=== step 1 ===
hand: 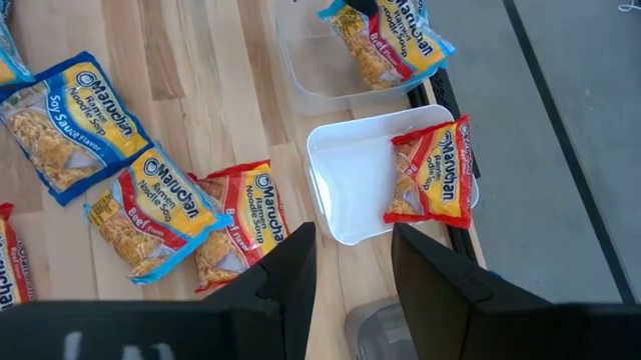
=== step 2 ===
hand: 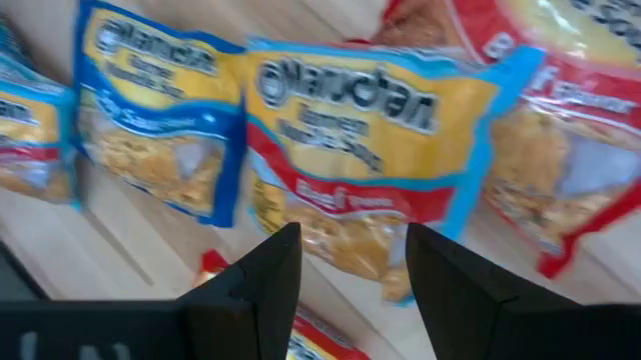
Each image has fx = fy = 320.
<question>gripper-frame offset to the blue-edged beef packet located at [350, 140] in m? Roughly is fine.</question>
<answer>left 0.00 meters; up 0.02 meters; forward 0.03 meters</answer>
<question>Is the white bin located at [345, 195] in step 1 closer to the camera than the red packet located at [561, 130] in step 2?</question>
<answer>no</answer>
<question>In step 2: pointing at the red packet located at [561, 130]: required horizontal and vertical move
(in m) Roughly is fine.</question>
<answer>right 0.07 meters; up 0.03 meters</answer>
